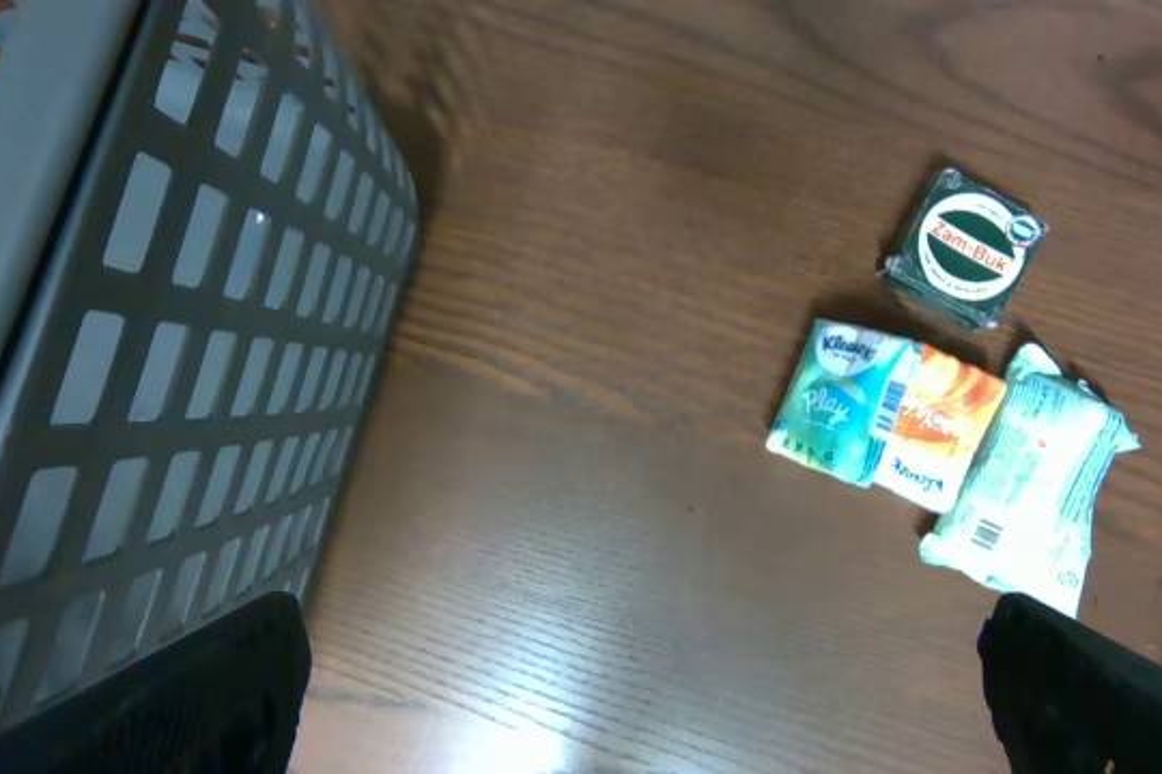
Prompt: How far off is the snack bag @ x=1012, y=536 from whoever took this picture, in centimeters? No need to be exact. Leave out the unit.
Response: 35

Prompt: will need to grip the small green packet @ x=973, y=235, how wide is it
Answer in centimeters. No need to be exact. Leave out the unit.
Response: 6

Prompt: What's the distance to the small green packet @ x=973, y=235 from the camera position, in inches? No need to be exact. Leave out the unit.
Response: 14

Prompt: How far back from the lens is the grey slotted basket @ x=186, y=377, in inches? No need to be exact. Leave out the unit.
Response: 8

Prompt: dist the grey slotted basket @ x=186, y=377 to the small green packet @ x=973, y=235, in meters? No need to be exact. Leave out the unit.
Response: 0.35

